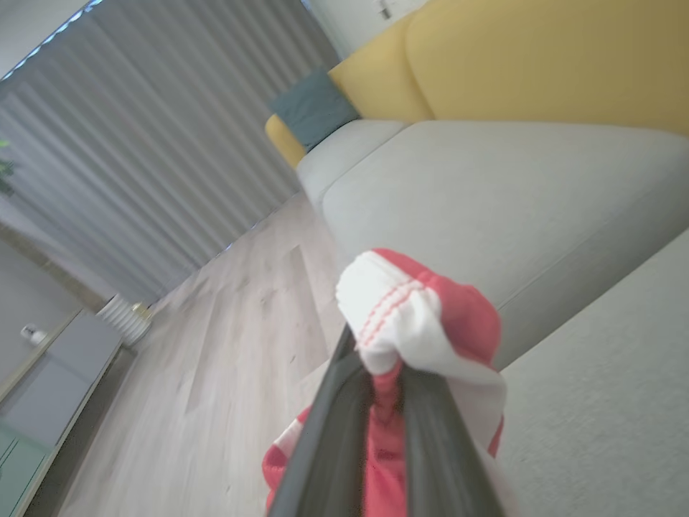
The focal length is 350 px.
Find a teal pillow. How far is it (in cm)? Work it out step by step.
Pixel: (313, 108)
Edges: (290, 129), (339, 91)
Apparent size = √((339 - 290)² + (129 - 91)²) = 62 px
Actual size ≈ 42.9 cm
Distance from the camera = focal length · actual size / apparent size = 350 · 42.9 / 62 = 242.2 cm
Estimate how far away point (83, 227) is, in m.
3.02
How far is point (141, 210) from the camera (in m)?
3.11
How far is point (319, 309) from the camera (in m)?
1.49
